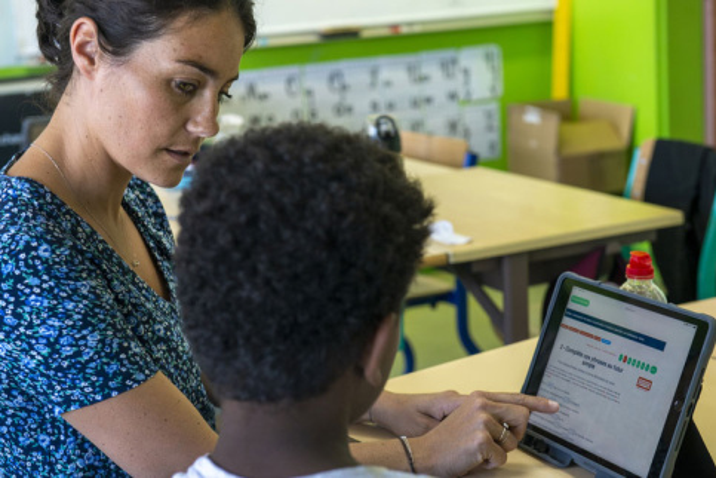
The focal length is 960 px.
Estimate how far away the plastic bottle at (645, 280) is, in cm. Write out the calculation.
Edge pixels: (620, 286), (667, 301)
Real size ~ 7.9 cm
Size in the image = sqrt((667 - 620)**2 + (301 - 286)**2) = 49 px
Distance from the camera = focal length * real size / size in the image = 960 * 7.9 / 49 = 154.8 cm
